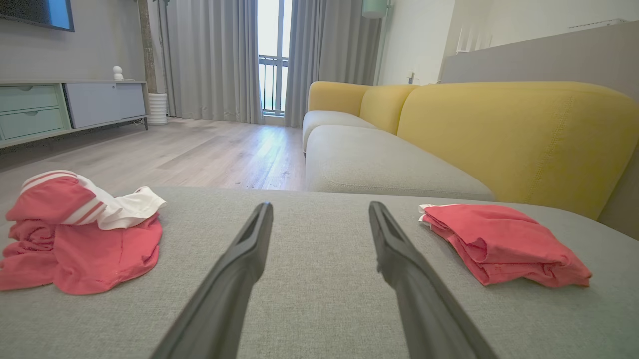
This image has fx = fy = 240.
Which is closer: point 138,71, point 393,172?
(A) point 393,172 (B) point 138,71
A
Which is closer: point 375,322, point 393,169?
(A) point 375,322 (B) point 393,169
A
Which is closer: point 71,93, point 575,310?
(A) point 71,93 (B) point 575,310
B
Camera-to-point 370,51 range?
(A) 195.3 in (B) 134.8 in
B
